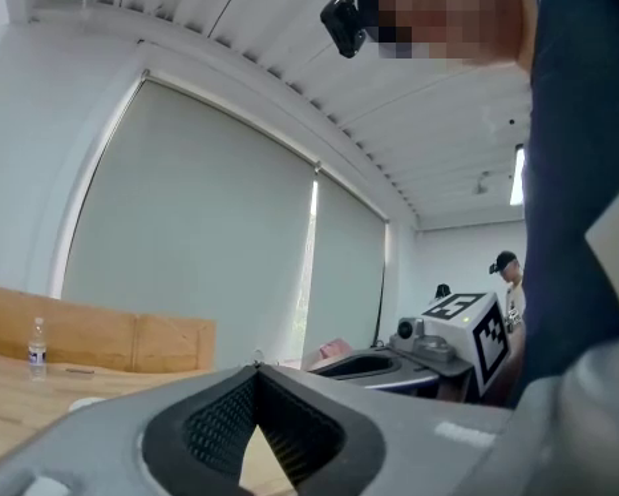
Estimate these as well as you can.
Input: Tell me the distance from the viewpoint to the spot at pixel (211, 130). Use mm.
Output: 1340 mm.
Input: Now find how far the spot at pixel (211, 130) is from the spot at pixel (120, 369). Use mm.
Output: 1683 mm.
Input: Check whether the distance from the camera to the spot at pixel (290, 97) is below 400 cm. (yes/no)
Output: Yes.
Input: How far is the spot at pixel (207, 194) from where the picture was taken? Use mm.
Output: 1267 mm.
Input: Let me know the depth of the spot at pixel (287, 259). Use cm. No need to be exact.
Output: 175 cm.
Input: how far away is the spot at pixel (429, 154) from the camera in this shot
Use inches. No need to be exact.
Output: 94 in.
